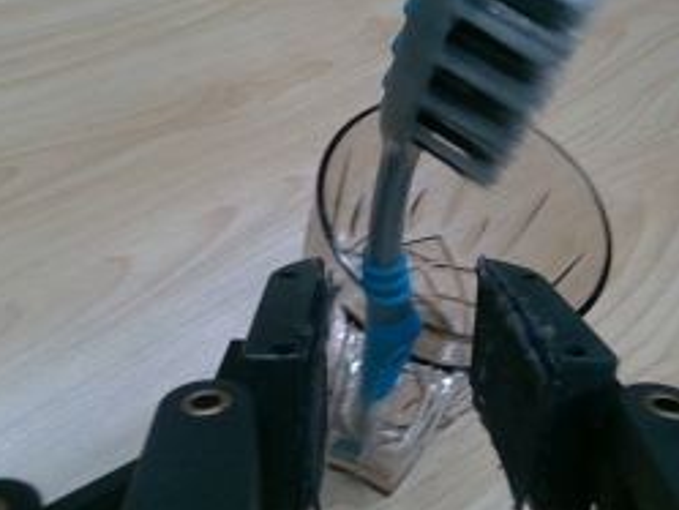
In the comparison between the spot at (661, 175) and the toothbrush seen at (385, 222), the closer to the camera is the toothbrush seen at (385, 222).
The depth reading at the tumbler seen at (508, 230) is 19.4 cm.
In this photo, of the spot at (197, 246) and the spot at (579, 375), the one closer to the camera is the spot at (579, 375).
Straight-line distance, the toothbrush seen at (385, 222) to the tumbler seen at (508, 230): 12.3 cm.
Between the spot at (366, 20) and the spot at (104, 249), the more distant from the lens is the spot at (366, 20).
